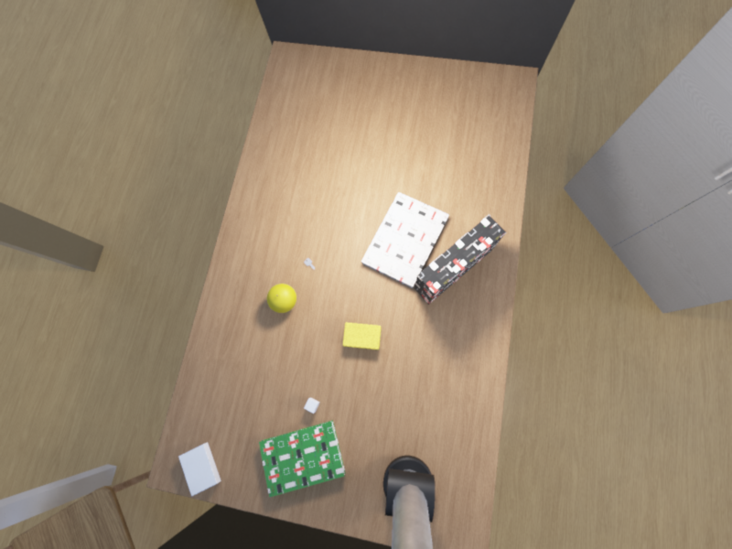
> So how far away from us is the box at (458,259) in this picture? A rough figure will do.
0.92 m
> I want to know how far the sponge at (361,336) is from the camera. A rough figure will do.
1.02 m
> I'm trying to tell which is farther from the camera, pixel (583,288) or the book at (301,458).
Pixel (583,288)
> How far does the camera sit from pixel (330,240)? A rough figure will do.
1.12 m
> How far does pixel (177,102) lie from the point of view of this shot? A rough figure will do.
2.38 m
